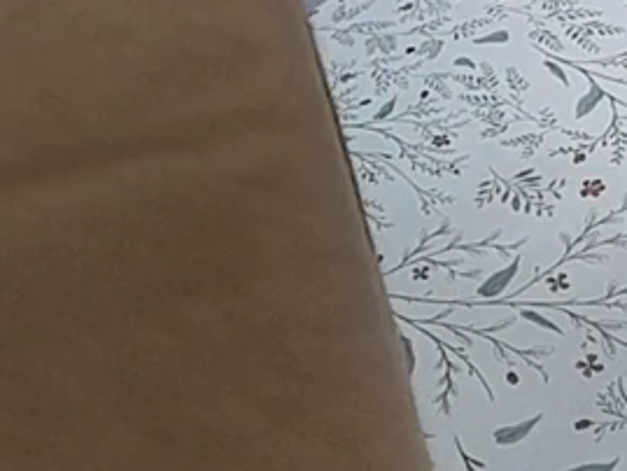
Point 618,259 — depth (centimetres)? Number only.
44.8
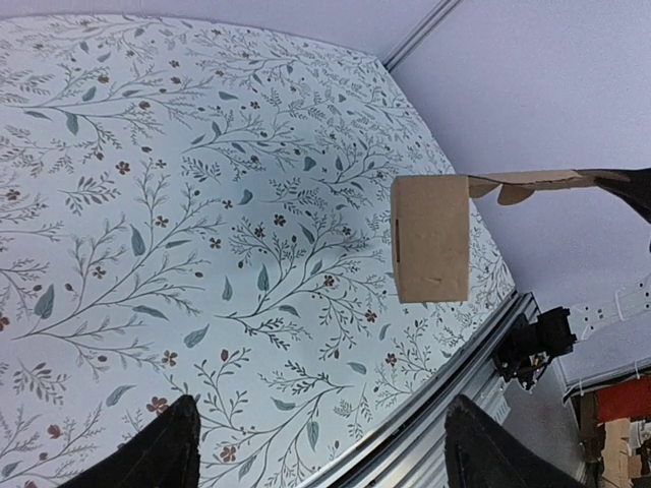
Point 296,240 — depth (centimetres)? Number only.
42.6
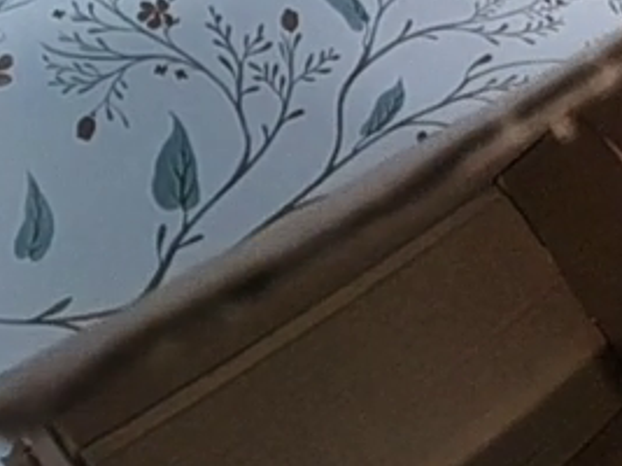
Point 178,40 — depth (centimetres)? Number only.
25.2
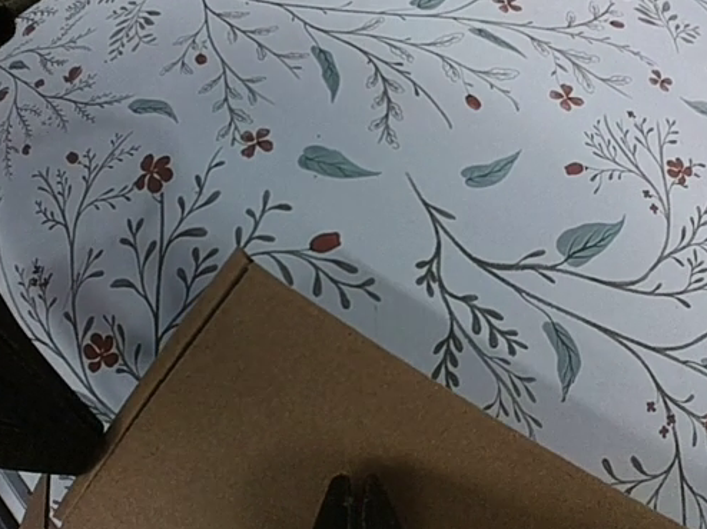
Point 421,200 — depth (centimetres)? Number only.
17.7
